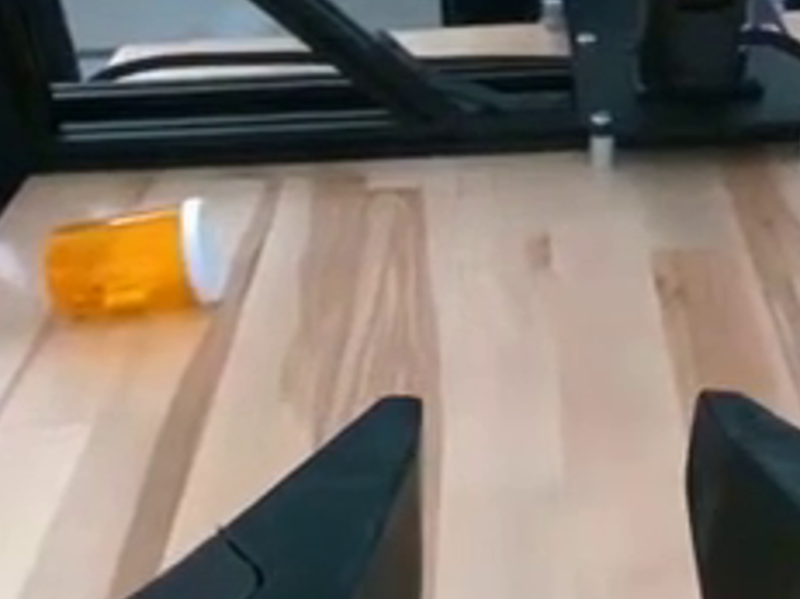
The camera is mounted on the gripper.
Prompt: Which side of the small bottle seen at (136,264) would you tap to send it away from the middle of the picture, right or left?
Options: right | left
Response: right

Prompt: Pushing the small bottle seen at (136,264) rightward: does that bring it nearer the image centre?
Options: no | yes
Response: yes

